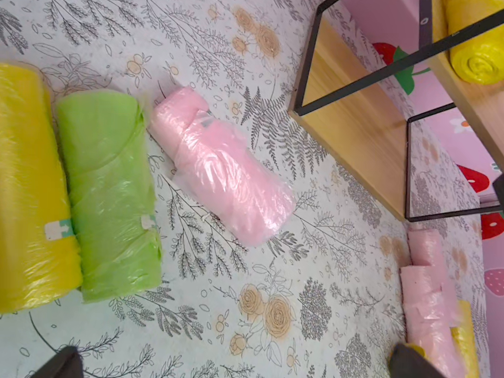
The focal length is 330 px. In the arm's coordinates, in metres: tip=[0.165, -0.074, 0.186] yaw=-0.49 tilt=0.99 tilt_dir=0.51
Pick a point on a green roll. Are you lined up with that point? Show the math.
Green roll: at (100, 116)
Where the gripper would land if it went straight down: (71, 316)
Gap right in the picture ≈ -0.010 m, ignoring height (the point only appears right of the landing spot because of the viewpoint)
Gap up in the picture ≈ 0.124 m
Picture right, in the arm's axes = (cos(yaw), sin(yaw)) = (cos(-0.49), sin(-0.49)) = (0.882, -0.471)
Picture up, in the arm's axes = (-sin(yaw), cos(yaw)) = (0.471, 0.882)
Move = gap right × picture right + gap up × picture up = -0.010 × (0.882, -0.471) + 0.124 × (0.471, 0.882) = (0.050, 0.114) m
Goal = tip + move = (0.165, -0.074) + (0.050, 0.114) = (0.215, 0.040) m
Length of the move = √(0.050² + 0.114²) = 0.124 m
Lined up (within 0.02 m)? 0.124 ≥ 0.02, so no
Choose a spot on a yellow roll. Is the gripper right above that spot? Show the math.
Yellow roll: at (26, 245)
Where the gripper would land if it went straight down: (71, 316)
Gap right in the picture ≈ -0.039 m
Gap up in the picture ≈ 0.039 m
Picture right, in the arm's axes = (cos(yaw), sin(yaw)) = (cos(-0.49), sin(-0.49)) = (0.882, -0.471)
Picture up, in the arm's axes = (-sin(yaw), cos(yaw)) = (0.471, 0.882)
Move = gap right × picture right + gap up × picture up = -0.039 × (0.882, -0.471) + 0.039 × (0.471, 0.882) = (-0.016, 0.053) m
Goal = tip + move = (0.165, -0.074) + (-0.016, 0.053) = (0.149, -0.021) m
Length of the move = √((-0.016)² + 0.053²) = 0.055 m
Lined up (within 0.02 m)? 0.055 ≥ 0.02, so no
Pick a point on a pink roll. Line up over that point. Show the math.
Pink roll: at (240, 190)
Where the gripper would land if it went straight down: (71, 316)
Gap right in the picture ≈ 0.111 m
Gap up in the picture ≈ 0.091 m
Picture right, in the arm's axes = (cos(yaw), sin(yaw)) = (cos(-0.49), sin(-0.49)) = (0.882, -0.471)
Picture up, in the arm's axes = (-sin(yaw), cos(yaw)) = (0.471, 0.882)
Move = gap right × picture right + gap up × picture up = 0.111 × (0.882, -0.471) + 0.091 × (0.471, 0.882) = (0.141, 0.028) m
Goal = tip + move = (0.165, -0.074) + (0.141, 0.028) = (0.306, -0.046) m
Length of the move = √(0.141² + 0.028²) = 0.144 m
Lined up before moving (within 0.02 m)? 0.144 ≥ 0.02, so no
